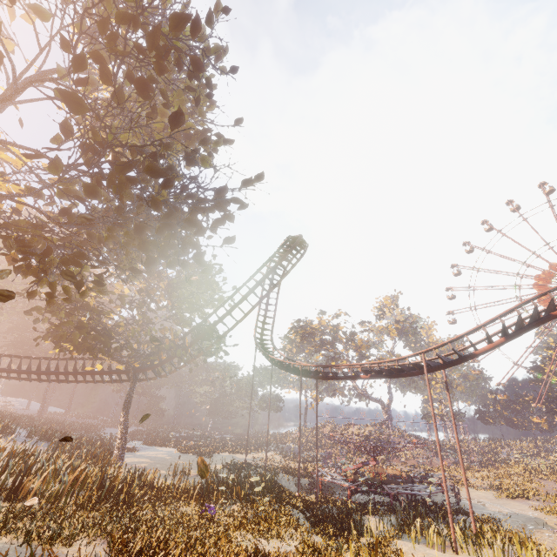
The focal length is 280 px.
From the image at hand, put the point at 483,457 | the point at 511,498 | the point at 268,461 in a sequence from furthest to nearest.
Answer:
1. the point at 483,457
2. the point at 268,461
3. the point at 511,498

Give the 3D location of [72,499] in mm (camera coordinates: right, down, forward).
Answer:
(-7772, 8330, 10516)

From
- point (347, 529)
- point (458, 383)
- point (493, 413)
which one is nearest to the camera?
point (347, 529)

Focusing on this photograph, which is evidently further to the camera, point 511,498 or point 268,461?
point 268,461

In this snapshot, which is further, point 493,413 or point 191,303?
point 493,413

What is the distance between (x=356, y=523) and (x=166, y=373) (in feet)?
55.5

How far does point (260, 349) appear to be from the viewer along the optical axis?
97.5 feet

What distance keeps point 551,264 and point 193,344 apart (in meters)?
61.1

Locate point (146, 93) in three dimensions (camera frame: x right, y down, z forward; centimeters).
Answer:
(-268, -376, 566)

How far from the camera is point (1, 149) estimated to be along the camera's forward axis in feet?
33.2

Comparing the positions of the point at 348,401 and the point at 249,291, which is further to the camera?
the point at 348,401

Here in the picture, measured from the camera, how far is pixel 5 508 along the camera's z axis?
7582 mm

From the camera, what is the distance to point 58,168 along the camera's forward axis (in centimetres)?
580

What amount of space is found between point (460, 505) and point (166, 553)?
2455 centimetres

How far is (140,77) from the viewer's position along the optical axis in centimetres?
554

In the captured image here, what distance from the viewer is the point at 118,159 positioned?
6625mm

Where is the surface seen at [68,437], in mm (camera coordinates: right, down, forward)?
(-2827, 2136, 3746)

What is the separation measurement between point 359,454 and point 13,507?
52663 millimetres

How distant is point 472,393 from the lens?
248 feet

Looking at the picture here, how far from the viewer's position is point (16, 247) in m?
8.23

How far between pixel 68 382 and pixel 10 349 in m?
42.1

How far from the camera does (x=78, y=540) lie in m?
6.77

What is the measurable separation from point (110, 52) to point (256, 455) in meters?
41.1
